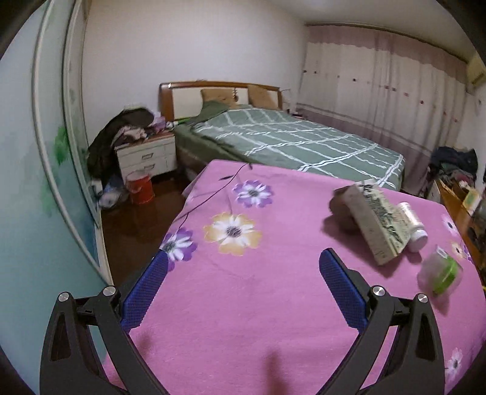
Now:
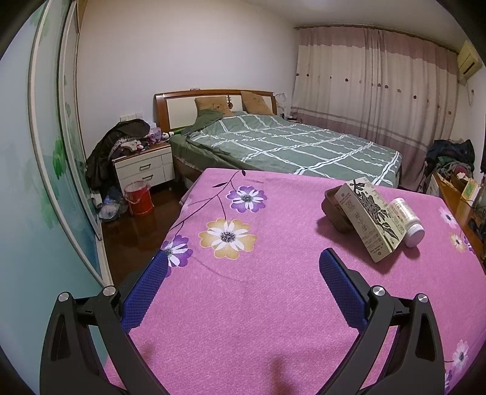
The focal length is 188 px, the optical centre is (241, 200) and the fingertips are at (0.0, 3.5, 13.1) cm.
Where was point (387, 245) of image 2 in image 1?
[392, 249]
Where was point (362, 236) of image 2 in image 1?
[368, 238]
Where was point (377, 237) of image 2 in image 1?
[383, 240]
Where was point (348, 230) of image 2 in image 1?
[354, 231]
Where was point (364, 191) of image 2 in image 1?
[372, 193]
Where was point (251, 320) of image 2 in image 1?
[256, 319]
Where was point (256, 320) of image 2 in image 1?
[261, 320]
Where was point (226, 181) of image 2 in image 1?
[232, 174]
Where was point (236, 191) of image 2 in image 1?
[242, 185]
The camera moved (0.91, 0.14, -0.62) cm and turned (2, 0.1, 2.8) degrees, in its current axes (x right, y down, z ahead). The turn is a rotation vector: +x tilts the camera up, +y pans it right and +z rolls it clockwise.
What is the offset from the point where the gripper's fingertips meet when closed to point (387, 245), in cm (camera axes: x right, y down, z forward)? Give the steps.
In image 1: (392, 249)
Lens distortion: too large to triangulate
Estimated depth ≈ 17.5 cm
Right of the camera ≈ 18.1 cm
Down from the camera ≈ 5.6 cm
Offset = (right, down, depth) − fingertips = (18.1, 5.6, 17.5) − (0.0, 3.5, 13.1) = (18.1, 2.1, 4.4) cm
Between the fingers? no
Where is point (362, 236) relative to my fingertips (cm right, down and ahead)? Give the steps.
In image 1: (368, 238)
Lens distortion: too large to triangulate
Estimated depth ≈ 20.4 cm
Right of the camera ≈ 15.9 cm
Down from the camera ≈ 4.7 cm
Offset = (right, down, depth) − fingertips = (15.9, 4.7, 20.4) − (0.0, 3.5, 13.1) = (15.9, 1.2, 7.3) cm
Between the fingers? no
